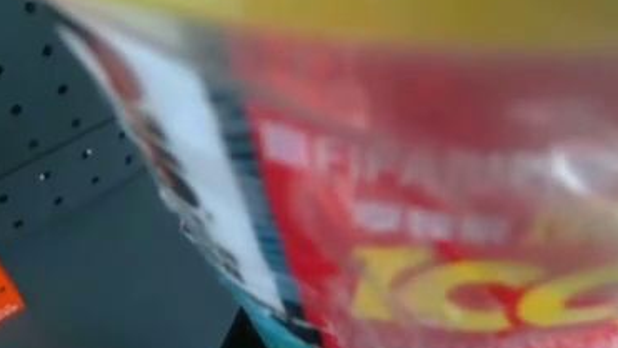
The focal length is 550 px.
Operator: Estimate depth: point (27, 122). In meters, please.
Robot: About 0.294 meters
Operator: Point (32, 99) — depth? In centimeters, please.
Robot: About 28.8 centimeters
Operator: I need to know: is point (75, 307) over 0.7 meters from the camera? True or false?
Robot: False
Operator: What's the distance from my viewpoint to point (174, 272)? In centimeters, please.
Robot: About 34.0 centimeters
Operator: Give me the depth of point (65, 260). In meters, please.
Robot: About 0.333 meters
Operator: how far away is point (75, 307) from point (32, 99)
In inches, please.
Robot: About 4.6 inches
